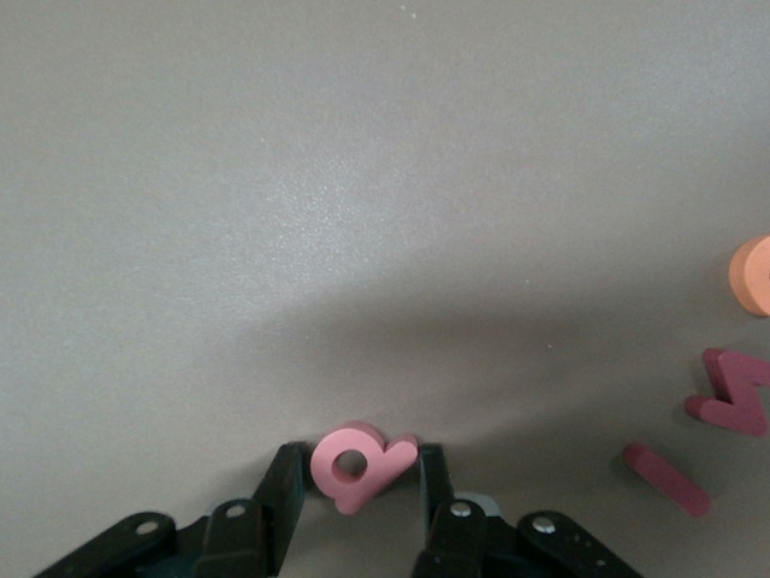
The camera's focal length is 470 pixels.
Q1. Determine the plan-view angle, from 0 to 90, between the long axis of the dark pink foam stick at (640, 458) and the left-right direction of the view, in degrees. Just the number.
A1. 39

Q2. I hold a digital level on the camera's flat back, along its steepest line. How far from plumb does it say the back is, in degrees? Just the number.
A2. 88

